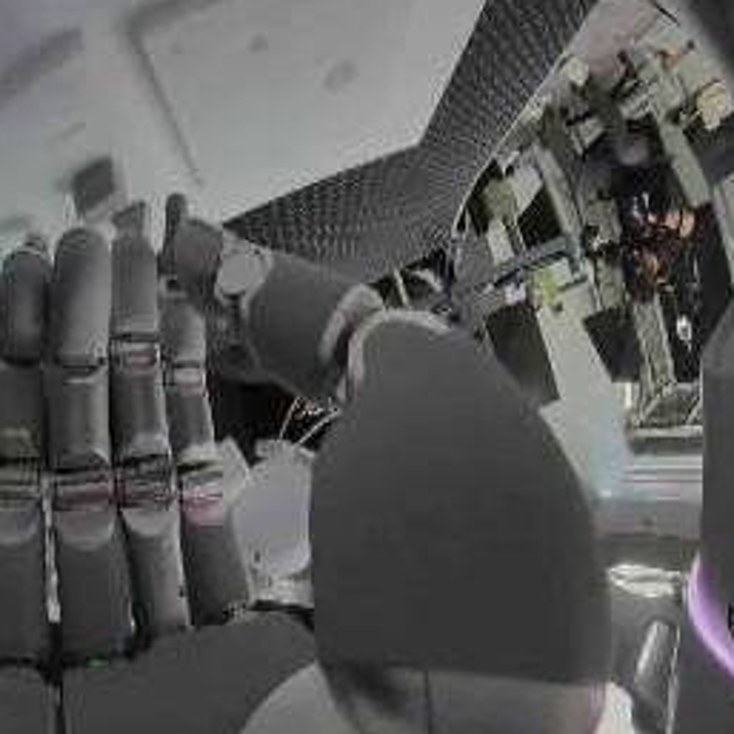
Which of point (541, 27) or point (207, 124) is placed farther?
point (541, 27)

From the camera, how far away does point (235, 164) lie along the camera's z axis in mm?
196

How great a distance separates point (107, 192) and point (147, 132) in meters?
0.029

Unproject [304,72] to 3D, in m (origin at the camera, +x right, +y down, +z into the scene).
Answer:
(-0.023, -0.108, 0.156)

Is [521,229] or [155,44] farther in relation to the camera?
[521,229]

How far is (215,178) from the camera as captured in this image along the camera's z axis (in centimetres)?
19.8

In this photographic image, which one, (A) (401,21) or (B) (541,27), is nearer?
(A) (401,21)

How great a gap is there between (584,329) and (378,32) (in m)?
3.517

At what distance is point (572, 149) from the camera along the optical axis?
214.8 centimetres

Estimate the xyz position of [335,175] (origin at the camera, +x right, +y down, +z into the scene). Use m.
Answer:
(-0.019, -0.113, 0.272)

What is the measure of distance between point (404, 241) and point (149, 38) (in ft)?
1.499

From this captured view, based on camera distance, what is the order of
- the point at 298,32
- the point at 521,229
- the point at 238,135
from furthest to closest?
the point at 521,229 → the point at 238,135 → the point at 298,32

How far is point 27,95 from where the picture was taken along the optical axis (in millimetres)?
83

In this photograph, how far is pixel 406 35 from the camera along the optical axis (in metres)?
0.166

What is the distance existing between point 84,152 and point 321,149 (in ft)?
0.467

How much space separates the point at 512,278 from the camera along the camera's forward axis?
53.38 inches

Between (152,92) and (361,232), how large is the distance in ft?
1.016

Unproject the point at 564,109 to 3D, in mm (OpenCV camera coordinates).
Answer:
(1302, -1262, 2151)

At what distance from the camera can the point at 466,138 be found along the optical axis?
316 mm

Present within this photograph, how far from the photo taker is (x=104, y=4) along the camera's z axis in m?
0.079

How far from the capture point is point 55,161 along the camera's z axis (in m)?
0.115

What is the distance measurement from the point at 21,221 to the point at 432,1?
21.2 cm

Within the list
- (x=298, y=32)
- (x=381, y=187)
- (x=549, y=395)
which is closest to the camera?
(x=298, y=32)
